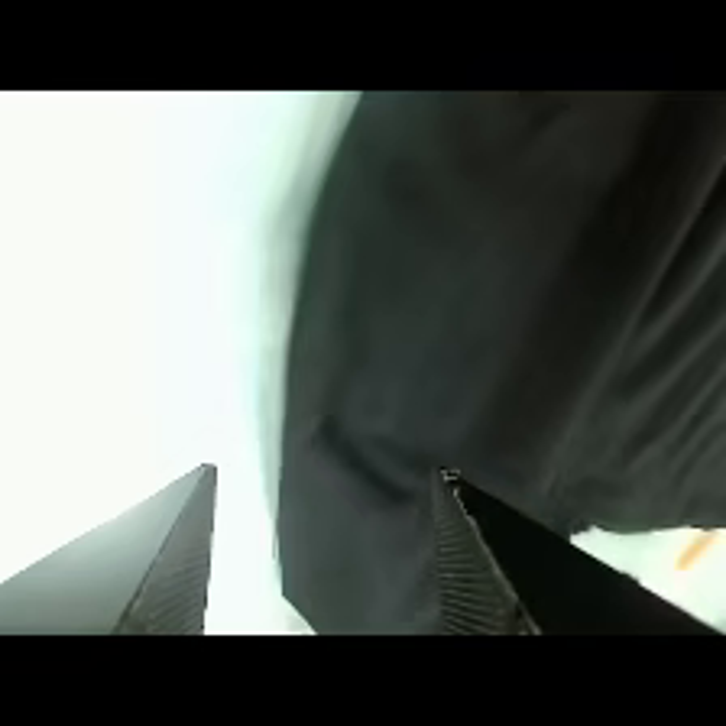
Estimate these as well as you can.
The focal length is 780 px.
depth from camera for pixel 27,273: 19.1 cm.
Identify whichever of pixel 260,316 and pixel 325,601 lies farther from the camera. Pixel 325,601.
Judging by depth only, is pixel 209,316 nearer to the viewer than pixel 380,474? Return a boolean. True
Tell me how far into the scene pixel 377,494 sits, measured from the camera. 29.5 cm.
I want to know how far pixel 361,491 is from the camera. 28.9 cm.
